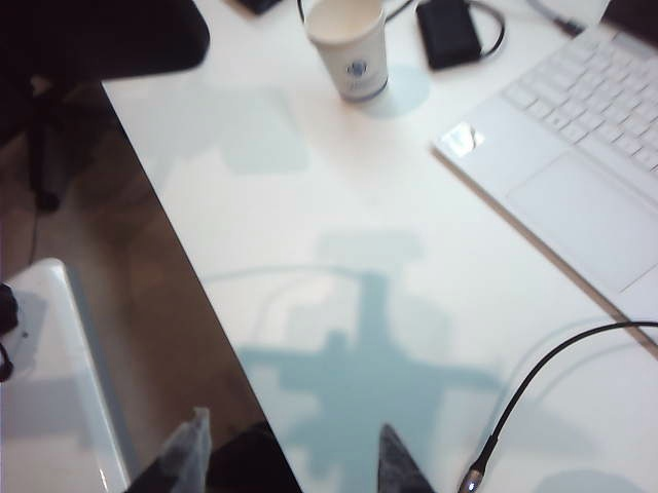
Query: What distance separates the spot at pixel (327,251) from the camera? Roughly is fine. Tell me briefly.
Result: Maybe 0.42 metres.
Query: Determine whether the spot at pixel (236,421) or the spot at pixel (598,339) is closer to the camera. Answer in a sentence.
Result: That would be the spot at pixel (598,339).
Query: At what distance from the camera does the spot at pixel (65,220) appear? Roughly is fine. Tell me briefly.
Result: 1.67 metres from the camera.
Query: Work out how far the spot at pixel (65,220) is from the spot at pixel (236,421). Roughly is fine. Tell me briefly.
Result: Close to 1.01 metres.
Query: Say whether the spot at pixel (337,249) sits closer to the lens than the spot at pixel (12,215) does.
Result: Yes
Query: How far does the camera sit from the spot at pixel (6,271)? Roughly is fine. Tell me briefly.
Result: Roughly 1.63 metres.
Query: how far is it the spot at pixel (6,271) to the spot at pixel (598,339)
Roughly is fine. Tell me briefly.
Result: Straight line: 1.85 metres.
